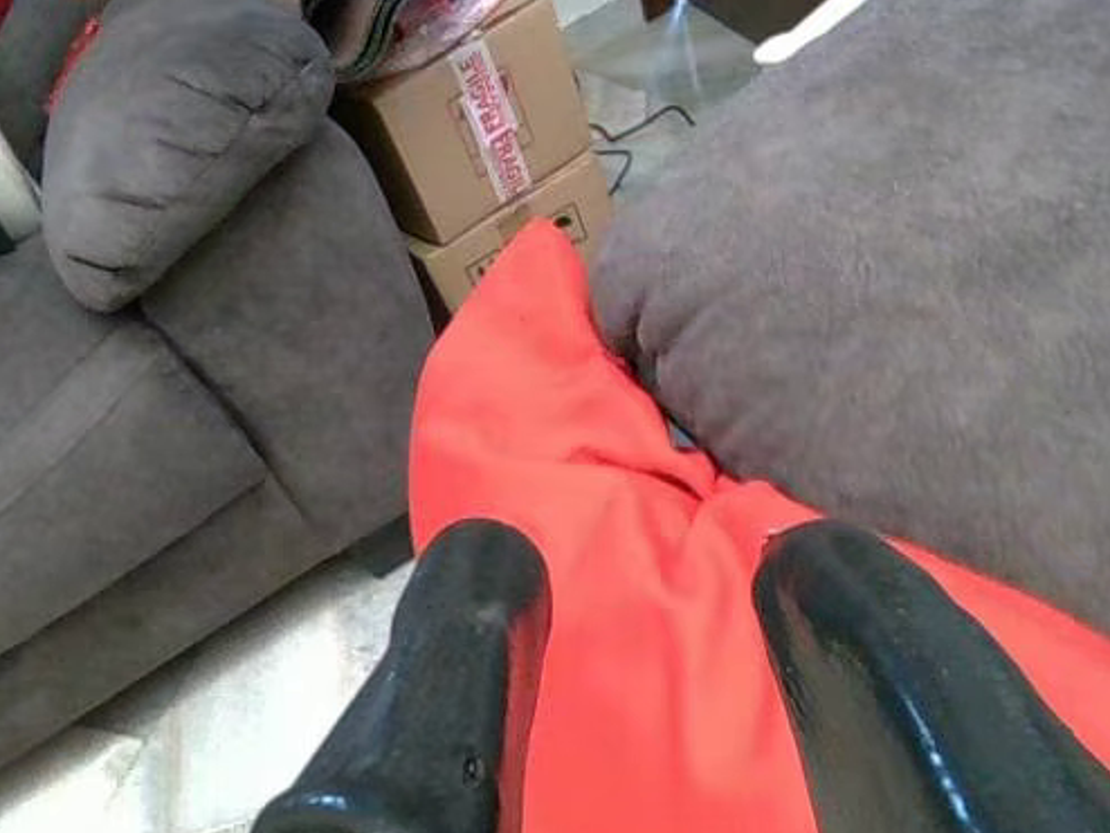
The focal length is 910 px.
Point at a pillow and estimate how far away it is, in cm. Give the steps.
Pixel: (205, 84)
Endpoints: (43, 224), (274, 7)
Size in the image = sqrt((274 - 43)^2 + (224 - 7)^2) = 317 px
Real size: about 24.0 cm
Depth = focal length * real size / size in the image = 910 * 24.0 / 317 = 68.9 cm
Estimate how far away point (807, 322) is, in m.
0.245
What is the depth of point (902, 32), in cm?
29.0
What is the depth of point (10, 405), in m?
0.719
